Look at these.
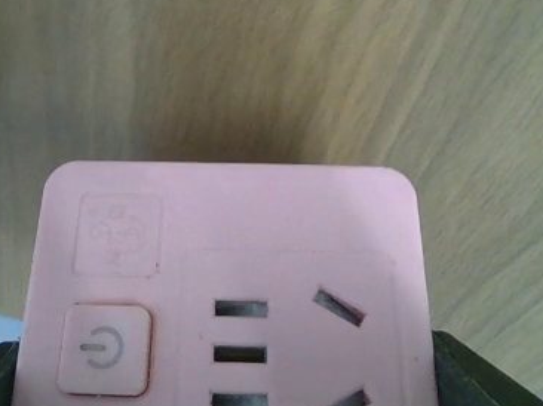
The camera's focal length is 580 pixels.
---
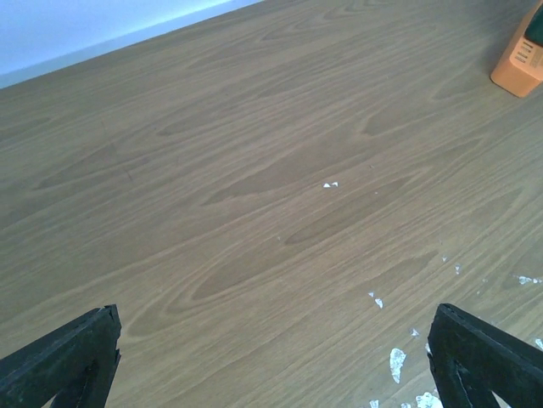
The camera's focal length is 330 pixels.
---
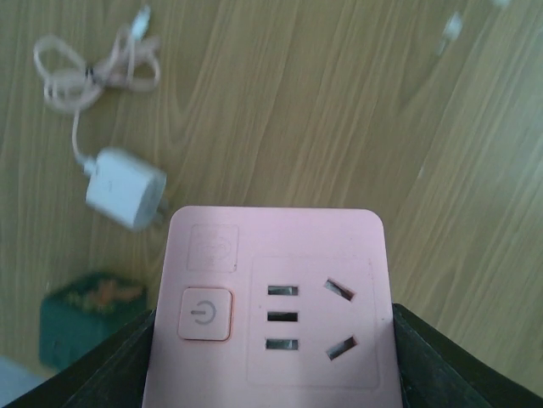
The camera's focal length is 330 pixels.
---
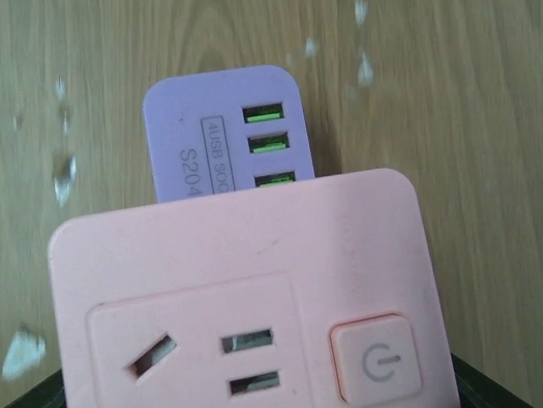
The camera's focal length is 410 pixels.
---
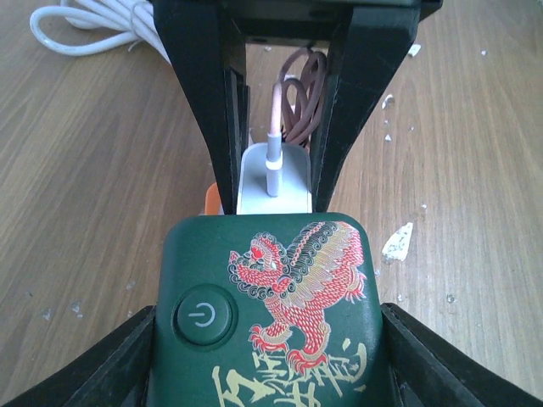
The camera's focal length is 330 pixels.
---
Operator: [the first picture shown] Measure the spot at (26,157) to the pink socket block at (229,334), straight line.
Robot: ~8.6cm
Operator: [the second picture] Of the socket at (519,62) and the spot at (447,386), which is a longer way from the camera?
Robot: The socket at (519,62)
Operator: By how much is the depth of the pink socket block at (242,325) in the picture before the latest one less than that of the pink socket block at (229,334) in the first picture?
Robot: 2.2cm
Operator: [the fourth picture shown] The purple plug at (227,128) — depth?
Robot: ~11.5cm
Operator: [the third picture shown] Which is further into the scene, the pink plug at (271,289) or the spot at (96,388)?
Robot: The pink plug at (271,289)
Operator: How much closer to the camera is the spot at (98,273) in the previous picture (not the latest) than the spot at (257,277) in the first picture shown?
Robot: 2.4cm
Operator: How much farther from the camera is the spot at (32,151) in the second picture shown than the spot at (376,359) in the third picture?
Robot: 25.8cm
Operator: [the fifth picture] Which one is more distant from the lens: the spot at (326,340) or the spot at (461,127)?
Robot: The spot at (461,127)
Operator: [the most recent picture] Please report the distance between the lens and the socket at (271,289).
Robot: ~8.1cm
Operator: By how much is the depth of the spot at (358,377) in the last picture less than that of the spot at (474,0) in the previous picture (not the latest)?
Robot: 9.5cm
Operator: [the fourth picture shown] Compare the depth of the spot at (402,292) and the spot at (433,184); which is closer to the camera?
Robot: The spot at (402,292)
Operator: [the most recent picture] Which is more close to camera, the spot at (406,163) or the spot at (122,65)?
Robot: The spot at (406,163)
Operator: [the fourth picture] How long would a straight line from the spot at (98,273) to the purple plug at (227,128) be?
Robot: ~6.5cm
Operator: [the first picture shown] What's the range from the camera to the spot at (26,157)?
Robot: ~14.1cm
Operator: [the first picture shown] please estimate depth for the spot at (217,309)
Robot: ~8.4cm
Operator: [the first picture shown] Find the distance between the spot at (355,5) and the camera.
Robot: ~10.0cm
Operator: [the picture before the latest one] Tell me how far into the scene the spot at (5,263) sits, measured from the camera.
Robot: ~14.5cm
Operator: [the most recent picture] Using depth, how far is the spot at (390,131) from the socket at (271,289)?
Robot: ~18.7cm
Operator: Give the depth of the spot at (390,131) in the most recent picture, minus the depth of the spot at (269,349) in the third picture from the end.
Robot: 15.5cm
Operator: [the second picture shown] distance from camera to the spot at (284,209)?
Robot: ~32.9cm
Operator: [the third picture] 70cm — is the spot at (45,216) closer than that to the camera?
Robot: Yes
